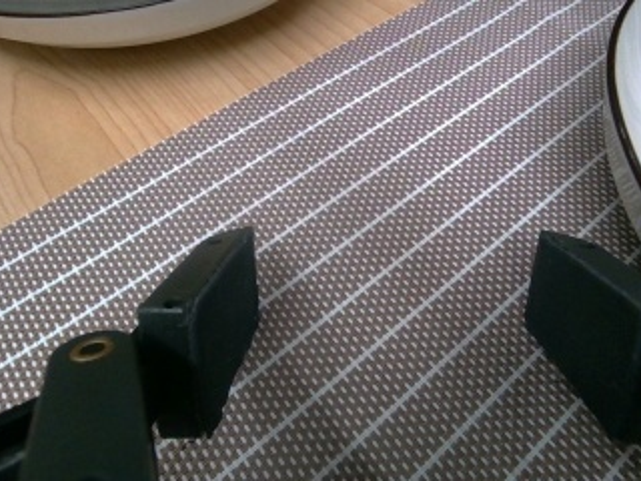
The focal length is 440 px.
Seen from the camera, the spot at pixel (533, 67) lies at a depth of 144 mm.
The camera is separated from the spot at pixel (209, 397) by 70 mm.
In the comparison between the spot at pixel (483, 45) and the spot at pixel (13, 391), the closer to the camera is the spot at pixel (13, 391).
